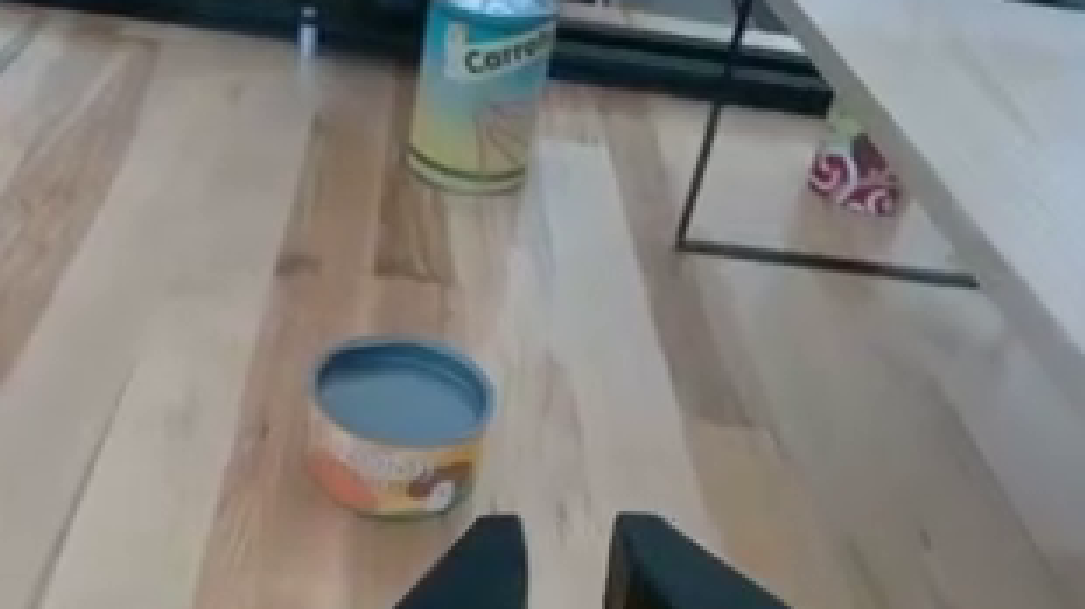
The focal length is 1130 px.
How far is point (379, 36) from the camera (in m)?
0.743
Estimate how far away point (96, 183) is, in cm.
55.2
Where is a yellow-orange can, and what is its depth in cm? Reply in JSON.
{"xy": [404, 390], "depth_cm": 39.5}
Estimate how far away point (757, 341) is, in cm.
52.7
